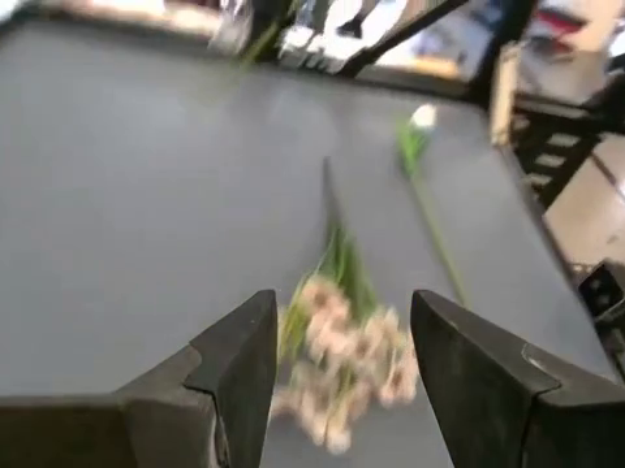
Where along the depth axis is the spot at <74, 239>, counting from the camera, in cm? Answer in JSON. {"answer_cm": 36.3}
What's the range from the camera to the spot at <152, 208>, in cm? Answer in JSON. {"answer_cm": 40.8}
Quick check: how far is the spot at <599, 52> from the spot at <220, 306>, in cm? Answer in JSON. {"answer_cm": 489.8}
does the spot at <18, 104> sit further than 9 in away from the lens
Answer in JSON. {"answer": true}
